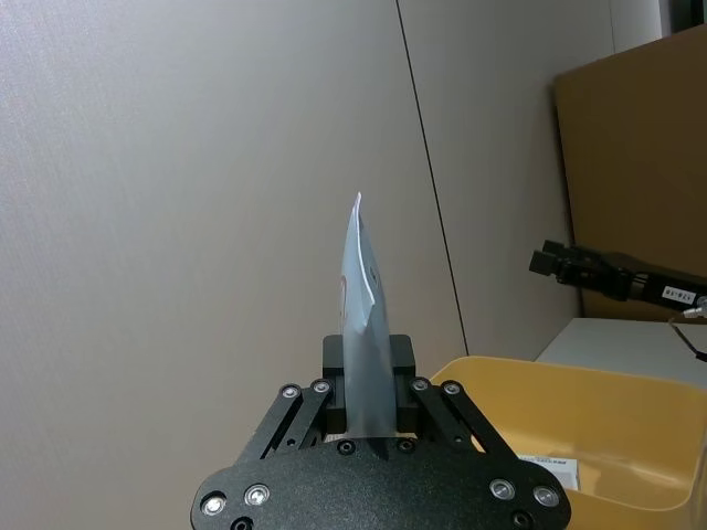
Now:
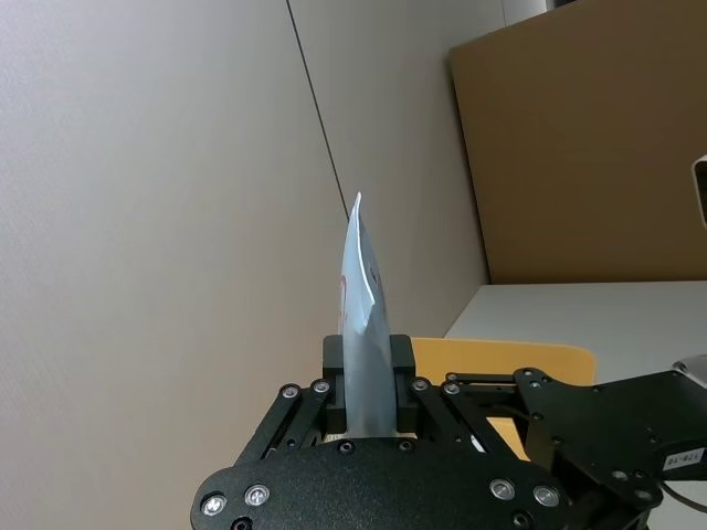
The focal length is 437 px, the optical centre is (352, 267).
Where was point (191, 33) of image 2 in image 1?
[320, 60]
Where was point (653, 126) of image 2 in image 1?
out of view
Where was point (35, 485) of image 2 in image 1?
[166, 435]
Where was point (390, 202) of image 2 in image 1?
[484, 223]
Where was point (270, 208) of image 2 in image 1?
[373, 219]
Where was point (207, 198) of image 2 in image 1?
[320, 205]
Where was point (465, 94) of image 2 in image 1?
[568, 121]
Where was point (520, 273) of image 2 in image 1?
[618, 308]
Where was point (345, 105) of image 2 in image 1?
[448, 128]
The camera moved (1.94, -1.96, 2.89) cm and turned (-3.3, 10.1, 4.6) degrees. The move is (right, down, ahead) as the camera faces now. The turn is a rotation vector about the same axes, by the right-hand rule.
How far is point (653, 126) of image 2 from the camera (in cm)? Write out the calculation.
Match in image 1: out of view, so can't triangulate
Estimated depth ≈ 70.9 cm
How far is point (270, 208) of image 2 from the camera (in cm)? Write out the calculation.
Match in image 1: (373, 219)
Lens distortion: small
Without the rotation = (373, 219) rotated by (3.3, -10.1, -4.6) degrees = (291, 194)
Disparity in x = 291 - 270 = 21 px
Pixels from centre = 291 - 352 = -61 px
Depth = (focal length · move right - pixels from centre · move ahead) / disparity = (437 · 1.94 - (-61) · 2.89) / 21 = (847.78 - (-176.29)) / 21 = 1024.07 / 21 = 48.8 cm
